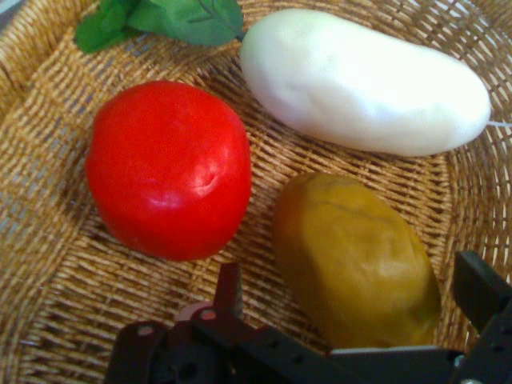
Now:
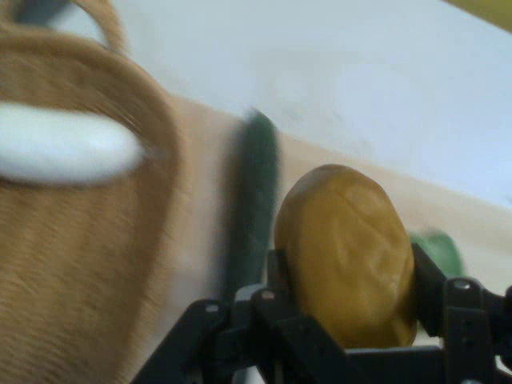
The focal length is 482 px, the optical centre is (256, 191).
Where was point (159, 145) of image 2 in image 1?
out of view
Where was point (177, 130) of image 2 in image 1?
out of view
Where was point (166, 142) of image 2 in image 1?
out of view
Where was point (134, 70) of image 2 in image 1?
out of view
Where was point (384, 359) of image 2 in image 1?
on the gripper
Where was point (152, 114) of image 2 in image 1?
out of view
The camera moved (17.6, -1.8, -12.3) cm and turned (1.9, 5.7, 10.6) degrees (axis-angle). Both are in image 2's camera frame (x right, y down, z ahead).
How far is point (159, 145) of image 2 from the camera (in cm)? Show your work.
In image 1: out of view, so can't triangulate
Depth by eye: about 37.8 cm
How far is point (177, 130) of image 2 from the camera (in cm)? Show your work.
In image 1: out of view, so can't triangulate
Depth by eye: about 36.2 cm
